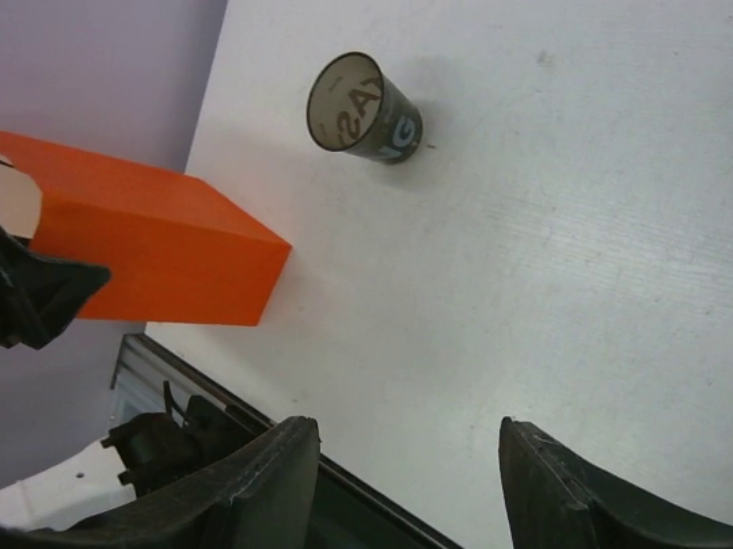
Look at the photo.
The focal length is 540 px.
1. I need to know whether the cup located at [360, 115] is less than 30 centimetres from the hand's fingertips. Return JSON.
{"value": false}
